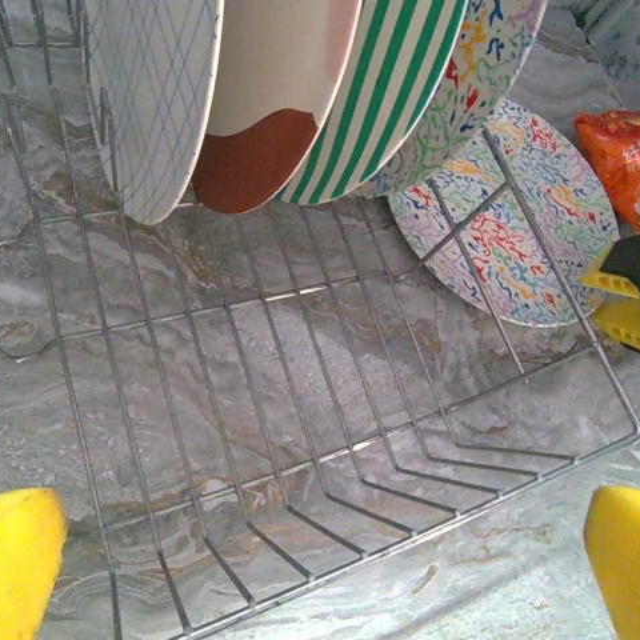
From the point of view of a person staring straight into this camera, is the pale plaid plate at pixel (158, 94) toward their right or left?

right

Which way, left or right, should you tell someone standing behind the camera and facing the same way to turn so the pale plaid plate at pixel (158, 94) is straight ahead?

left

